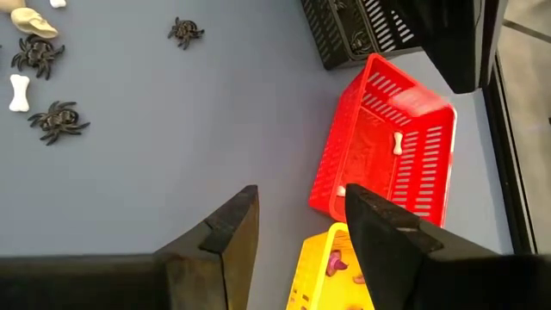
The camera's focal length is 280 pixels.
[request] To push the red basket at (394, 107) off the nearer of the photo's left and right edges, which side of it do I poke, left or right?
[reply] left
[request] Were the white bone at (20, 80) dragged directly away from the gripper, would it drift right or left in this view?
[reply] left
